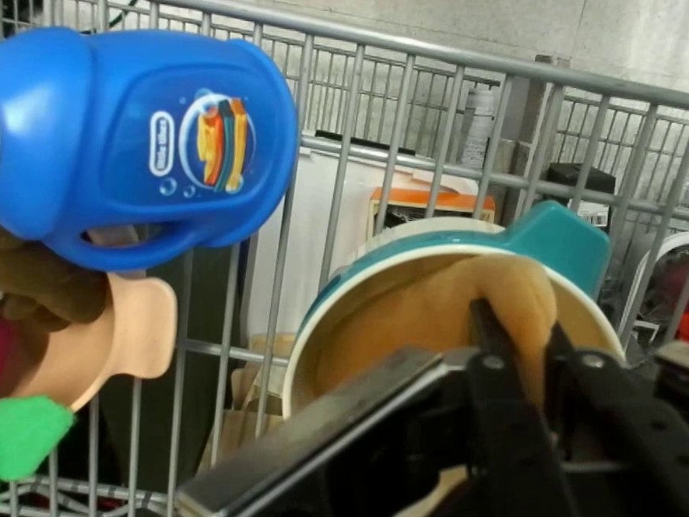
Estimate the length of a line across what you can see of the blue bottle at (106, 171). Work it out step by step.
Real span ~ 6.9 cm
Edges: (104, 270), (109, 33)
Apparent span = sqrt((109 - 104)**2 + (270 - 33)**2) = 237 px
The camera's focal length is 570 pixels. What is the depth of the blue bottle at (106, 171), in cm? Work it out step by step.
Distance = focal length * real span / apparent span = 570 * 6.9 / 237 = 16.6 cm
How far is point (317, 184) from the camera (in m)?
0.650
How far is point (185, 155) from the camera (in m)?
0.171
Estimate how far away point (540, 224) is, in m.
0.195
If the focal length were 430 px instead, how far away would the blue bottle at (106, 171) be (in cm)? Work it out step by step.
Distance = focal length * real span / apparent span = 430 * 6.9 / 237 = 12.5 cm
